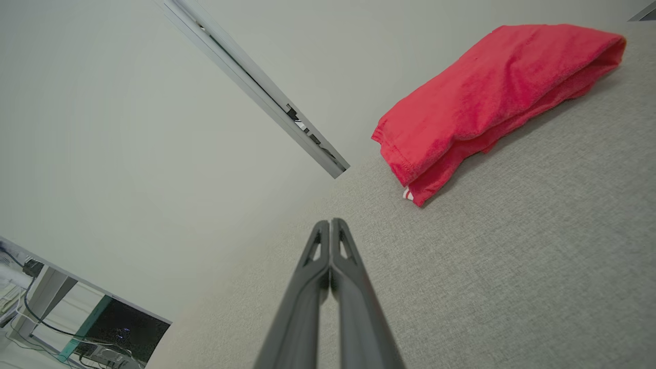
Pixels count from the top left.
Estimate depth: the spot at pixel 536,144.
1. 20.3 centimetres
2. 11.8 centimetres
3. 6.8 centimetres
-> 1
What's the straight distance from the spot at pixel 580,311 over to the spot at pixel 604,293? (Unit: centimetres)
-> 1.5 centimetres.
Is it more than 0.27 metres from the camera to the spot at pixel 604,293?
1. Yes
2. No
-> 2
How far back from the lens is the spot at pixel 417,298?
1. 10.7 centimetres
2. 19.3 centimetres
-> 2
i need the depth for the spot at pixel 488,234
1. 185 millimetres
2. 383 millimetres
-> 1
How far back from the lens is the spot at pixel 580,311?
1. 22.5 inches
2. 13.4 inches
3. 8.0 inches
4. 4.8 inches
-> 4
